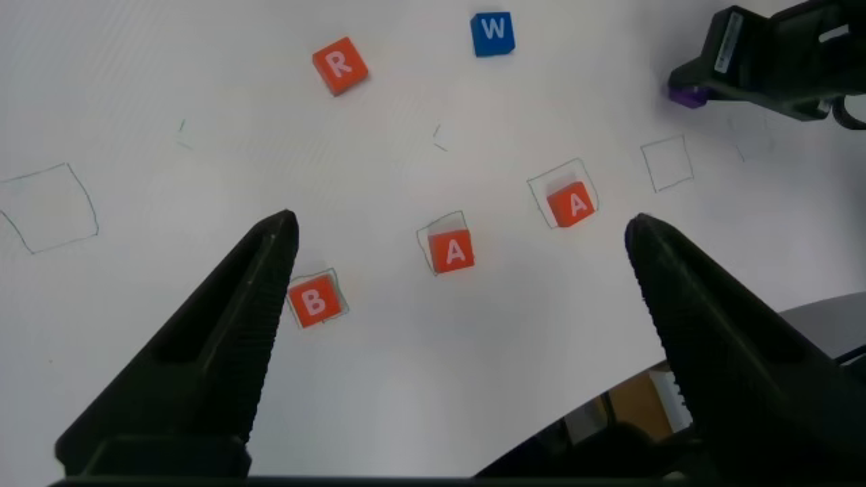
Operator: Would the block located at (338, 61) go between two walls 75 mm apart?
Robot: Yes
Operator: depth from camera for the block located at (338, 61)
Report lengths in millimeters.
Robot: 313 mm
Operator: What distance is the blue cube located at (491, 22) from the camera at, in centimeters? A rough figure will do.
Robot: 34 cm
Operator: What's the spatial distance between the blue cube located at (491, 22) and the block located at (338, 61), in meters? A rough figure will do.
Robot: 0.13 m
